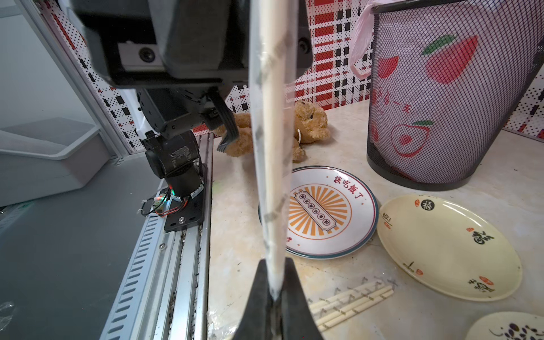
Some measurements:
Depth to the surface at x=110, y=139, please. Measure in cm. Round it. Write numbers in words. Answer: Sixty-one centimetres.
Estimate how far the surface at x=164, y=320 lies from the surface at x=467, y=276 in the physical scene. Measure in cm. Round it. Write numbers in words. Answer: Thirty-eight centimetres.
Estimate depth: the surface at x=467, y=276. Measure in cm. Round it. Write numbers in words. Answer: Twenty-three centimetres.
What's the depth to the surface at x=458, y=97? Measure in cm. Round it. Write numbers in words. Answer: Twenty-six centimetres.
